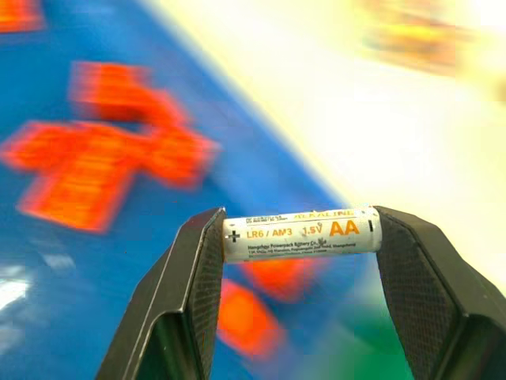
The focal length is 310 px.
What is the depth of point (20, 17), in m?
0.225
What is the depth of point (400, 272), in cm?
7.8
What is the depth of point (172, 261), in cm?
6.9
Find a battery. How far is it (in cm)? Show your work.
Position in the image: (302, 233)
Edge pixels: (225, 241), (381, 228)
Span in the image = √((381 − 225)² + (241 − 228)²) = 157 px
Physical span ≈ 4.6 cm
Distance from the camera = focal length × physical span ÷ span in the image = 310 × 4.6 ÷ 157 = 9.1 cm
